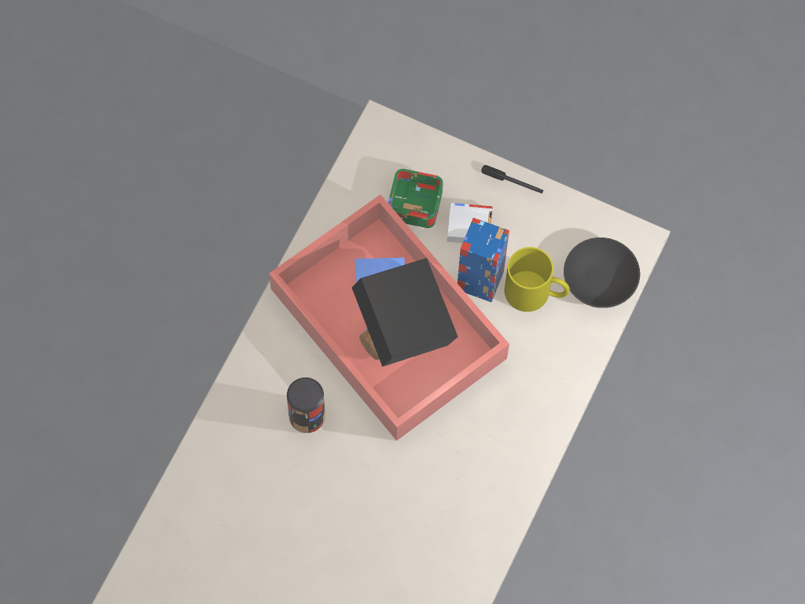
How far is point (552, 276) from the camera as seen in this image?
4063 mm

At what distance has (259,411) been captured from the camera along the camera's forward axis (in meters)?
4.064

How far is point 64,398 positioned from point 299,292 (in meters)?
0.870

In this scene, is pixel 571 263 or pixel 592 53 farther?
pixel 592 53

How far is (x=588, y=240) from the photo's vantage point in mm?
4153

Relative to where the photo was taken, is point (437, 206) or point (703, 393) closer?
point (437, 206)

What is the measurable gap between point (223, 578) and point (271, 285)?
55.9 cm

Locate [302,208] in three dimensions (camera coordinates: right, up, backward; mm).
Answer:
(-224, 208, -4976)

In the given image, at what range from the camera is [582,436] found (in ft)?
15.680

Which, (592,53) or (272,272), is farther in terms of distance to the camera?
(592,53)

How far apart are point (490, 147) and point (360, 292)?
1109mm

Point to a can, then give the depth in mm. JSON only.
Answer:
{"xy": [306, 405], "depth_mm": 3940}

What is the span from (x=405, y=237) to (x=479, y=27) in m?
1.153

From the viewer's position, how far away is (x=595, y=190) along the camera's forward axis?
500.1cm

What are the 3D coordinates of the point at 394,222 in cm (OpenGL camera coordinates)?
(-1.5, 14.9, -413.9)

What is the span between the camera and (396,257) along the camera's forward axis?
164.57 inches

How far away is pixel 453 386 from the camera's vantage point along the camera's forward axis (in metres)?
4.016

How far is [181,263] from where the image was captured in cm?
492.2
